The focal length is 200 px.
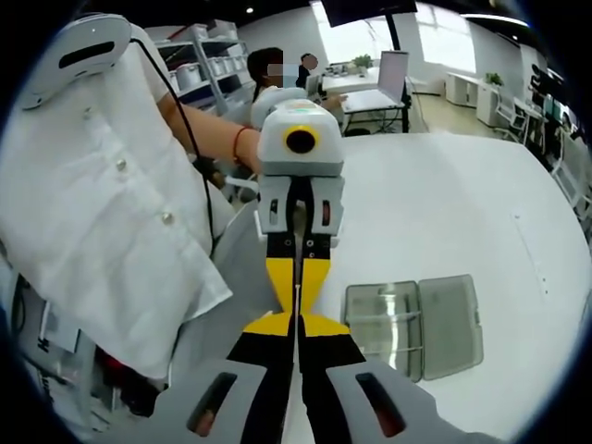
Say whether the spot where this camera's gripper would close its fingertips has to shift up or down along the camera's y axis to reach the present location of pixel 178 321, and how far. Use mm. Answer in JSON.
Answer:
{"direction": "down", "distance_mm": 51}

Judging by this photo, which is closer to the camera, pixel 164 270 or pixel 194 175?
pixel 164 270

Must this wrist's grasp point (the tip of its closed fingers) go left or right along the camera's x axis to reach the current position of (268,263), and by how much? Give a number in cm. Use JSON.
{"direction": "left", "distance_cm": 2.5}

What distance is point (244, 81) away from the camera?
2290mm

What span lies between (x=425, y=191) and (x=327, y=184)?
0.39 m

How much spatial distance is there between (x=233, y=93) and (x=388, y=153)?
243.3 centimetres

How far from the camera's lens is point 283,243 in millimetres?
152

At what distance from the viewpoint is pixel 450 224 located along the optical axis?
339mm

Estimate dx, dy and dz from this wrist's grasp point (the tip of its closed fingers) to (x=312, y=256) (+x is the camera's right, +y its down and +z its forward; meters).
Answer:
(0.008, -0.039, 0.023)

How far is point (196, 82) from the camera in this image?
1.31m

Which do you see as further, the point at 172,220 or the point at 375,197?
the point at 375,197

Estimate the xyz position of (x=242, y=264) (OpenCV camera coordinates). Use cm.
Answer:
(-8.4, 5.9, 29.5)

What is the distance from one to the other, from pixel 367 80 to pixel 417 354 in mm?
2477

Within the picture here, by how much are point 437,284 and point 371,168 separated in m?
0.39

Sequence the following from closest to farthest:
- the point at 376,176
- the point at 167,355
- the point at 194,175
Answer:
the point at 167,355, the point at 194,175, the point at 376,176

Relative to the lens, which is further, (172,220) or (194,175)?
(194,175)

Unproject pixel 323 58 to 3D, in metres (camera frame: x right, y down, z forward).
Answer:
(0.563, -3.568, 3.004)

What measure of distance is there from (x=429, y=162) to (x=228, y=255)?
609mm

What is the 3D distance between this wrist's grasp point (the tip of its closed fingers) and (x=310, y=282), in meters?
0.03

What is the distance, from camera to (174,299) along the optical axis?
177mm

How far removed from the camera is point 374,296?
0.30m

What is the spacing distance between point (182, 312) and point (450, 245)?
1.541 ft

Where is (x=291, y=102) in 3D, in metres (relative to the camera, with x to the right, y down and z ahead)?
(-0.004, -0.108, 0.145)

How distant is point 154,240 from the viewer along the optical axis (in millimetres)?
164

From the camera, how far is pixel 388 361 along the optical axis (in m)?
0.22

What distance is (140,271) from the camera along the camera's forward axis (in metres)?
0.14

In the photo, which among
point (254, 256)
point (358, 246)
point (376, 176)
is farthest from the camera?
point (376, 176)
